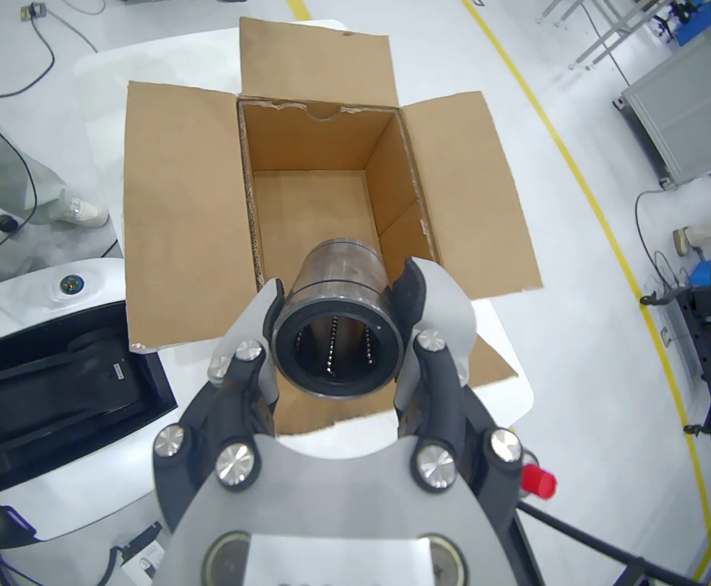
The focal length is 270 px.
Q: distance between pixel (537, 276) and pixel (103, 447)? In meters, please. Just the number. -> 0.87
Give an estimate of the distance between pixel (515, 312) and pixel (193, 101). In meters, please. Just the number. -> 1.57
Give me the depth of pixel (103, 447). In meters, please. Just the number. -> 0.54
Could you work out the distance between pixel (359, 11) and pixel (415, 420)? In meters, please. Just the number. -> 2.37
Checking: how far is pixel (515, 312) from my camera right now? In meters, please. Just the number. -> 1.37
So how much further back is pixel (359, 11) than pixel (537, 276), then? In meters, please. Just the number. -> 1.27
Tell me the distance from the camera to pixel (427, 268). In meters, please. Just the number. -> 0.11
